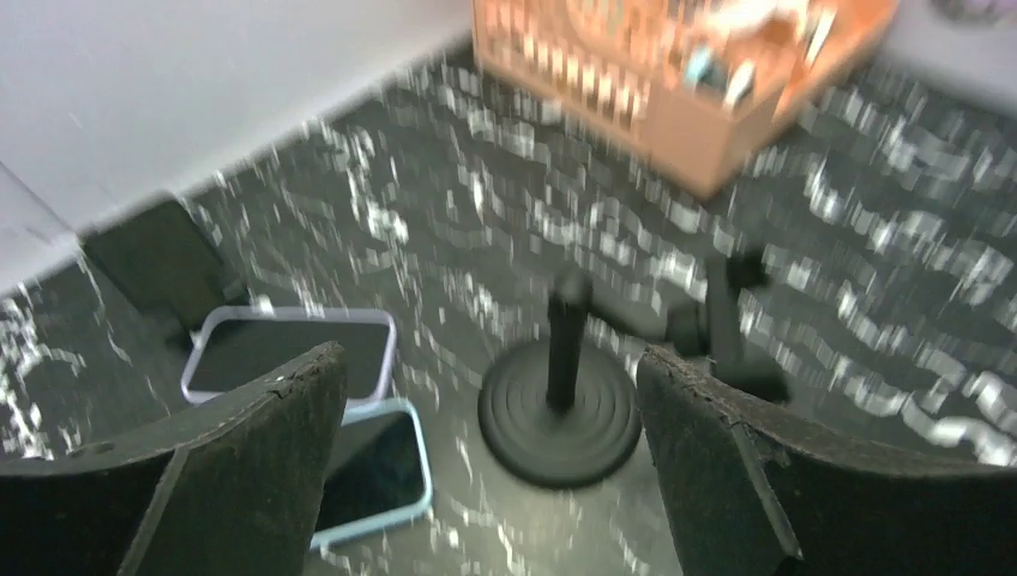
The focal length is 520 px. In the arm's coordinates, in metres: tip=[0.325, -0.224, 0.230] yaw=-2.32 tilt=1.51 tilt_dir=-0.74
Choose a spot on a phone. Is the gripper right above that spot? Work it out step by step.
Phone: at (379, 491)
Going straight down, the gripper lands at: (510, 523)
Offset right in the image ≈ -0.084 m
Offset up in the image ≈ 0.018 m
Image right, in the arm's axes = (cos(yaw), sin(yaw)) = (cos(-2.32), sin(-2.32)) = (-0.681, -0.732)
Image up, in the arm's axes = (-sin(yaw), cos(yaw)) = (0.732, -0.681)
Move = offset right · image right + offset up · image up = -0.084 · (-0.681, -0.732) + 0.018 · (0.732, -0.681) = (0.070, 0.049) m
Target = tip + move = (0.325, -0.224) + (0.070, 0.049) = (0.395, -0.175) m
Distance to move = √(0.070² + 0.049²) = 0.085 m
Lined up (within 0.02 m)? 0.085 ≥ 0.02, so no
